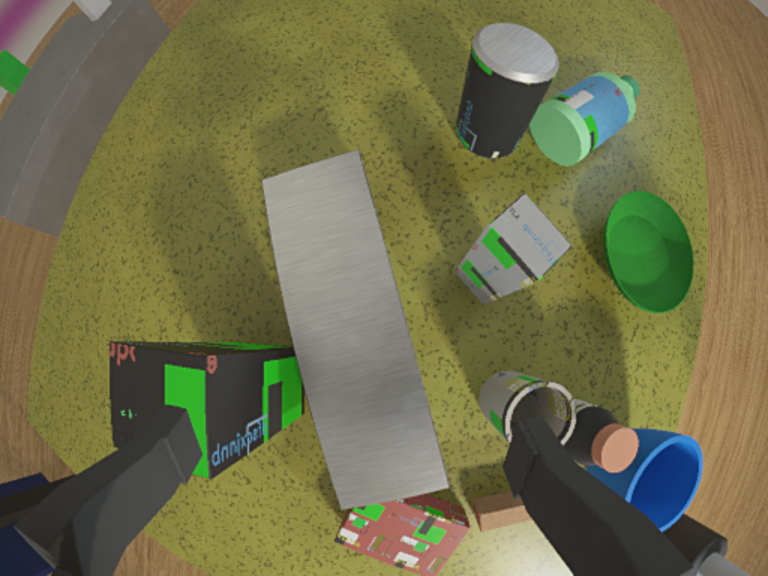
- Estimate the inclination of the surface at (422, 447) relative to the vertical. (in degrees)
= 90
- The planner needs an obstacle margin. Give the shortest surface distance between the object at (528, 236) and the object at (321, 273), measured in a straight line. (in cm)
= 5.2
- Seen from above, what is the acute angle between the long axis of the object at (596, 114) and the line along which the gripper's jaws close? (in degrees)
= 37
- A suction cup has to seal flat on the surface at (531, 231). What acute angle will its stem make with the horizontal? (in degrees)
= 90
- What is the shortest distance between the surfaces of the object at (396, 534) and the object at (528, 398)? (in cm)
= 8.4
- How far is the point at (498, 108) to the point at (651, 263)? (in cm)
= 22.0
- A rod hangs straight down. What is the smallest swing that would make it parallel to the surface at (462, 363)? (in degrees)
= 90
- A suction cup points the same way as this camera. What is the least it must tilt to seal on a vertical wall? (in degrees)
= 81
